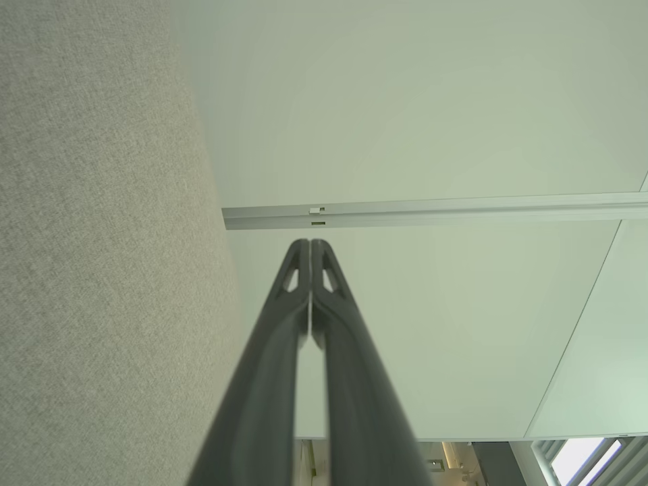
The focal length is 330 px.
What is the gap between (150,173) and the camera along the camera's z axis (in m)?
0.26

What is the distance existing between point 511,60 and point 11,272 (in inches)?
29.75

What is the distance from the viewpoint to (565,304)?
877 millimetres

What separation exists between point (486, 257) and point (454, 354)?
350 mm

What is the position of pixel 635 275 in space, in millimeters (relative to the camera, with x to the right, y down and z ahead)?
(755, 78, 819)

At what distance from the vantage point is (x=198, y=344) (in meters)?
0.34

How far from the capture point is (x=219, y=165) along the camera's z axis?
0.73 metres

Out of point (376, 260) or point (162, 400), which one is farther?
point (376, 260)

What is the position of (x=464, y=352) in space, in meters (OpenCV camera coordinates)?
(0.415, 0.324, 1.003)

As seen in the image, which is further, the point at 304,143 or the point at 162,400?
the point at 304,143

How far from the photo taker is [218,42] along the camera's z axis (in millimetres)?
598

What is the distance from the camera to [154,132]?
0.26m

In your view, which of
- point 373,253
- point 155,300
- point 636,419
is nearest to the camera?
point 155,300

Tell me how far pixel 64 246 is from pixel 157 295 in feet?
0.33

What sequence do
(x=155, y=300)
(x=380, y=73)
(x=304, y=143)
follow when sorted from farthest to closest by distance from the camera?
(x=304, y=143)
(x=380, y=73)
(x=155, y=300)

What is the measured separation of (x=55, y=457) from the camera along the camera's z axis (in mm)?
167

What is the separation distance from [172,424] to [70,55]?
29.6 centimetres

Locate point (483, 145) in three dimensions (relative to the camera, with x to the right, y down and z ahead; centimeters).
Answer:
(32.6, -20.0, 68.4)

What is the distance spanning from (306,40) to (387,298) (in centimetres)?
65.3

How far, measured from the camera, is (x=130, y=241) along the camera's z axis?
9.01 inches

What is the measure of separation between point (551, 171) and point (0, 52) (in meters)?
0.85

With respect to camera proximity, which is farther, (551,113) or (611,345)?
(611,345)

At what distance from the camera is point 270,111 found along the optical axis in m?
0.67
